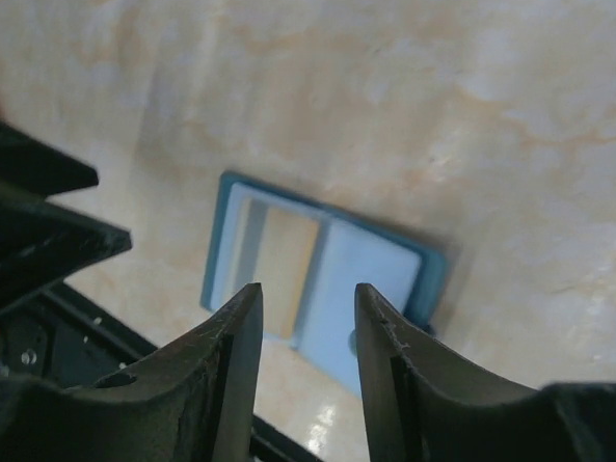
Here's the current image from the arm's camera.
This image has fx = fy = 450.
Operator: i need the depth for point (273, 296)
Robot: 29.6 centimeters
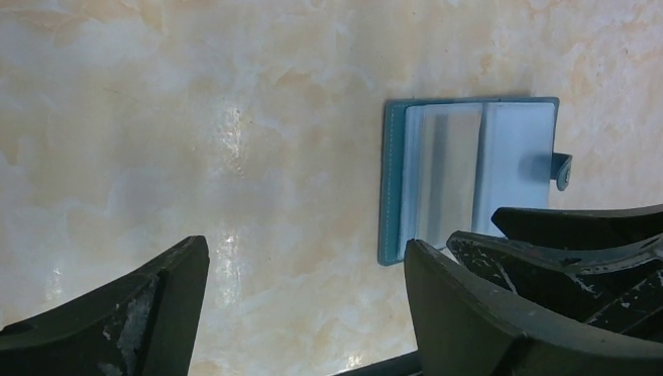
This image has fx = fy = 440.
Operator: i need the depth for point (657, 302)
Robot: 16.2 centimeters
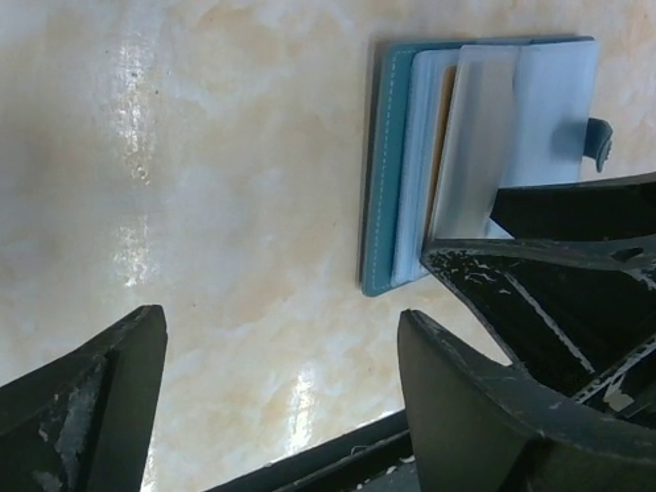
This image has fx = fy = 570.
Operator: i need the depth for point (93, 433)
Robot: 9.1 centimeters
